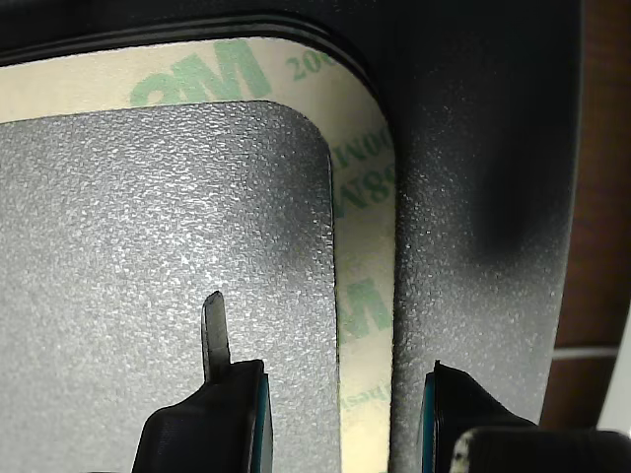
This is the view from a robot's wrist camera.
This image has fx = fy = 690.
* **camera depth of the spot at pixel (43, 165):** 0.130 m
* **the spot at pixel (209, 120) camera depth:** 0.125 m
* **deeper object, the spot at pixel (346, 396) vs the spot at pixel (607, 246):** the spot at pixel (607, 246)
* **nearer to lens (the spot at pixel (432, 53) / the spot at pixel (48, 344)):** the spot at pixel (432, 53)
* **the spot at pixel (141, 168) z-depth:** 0.131 m
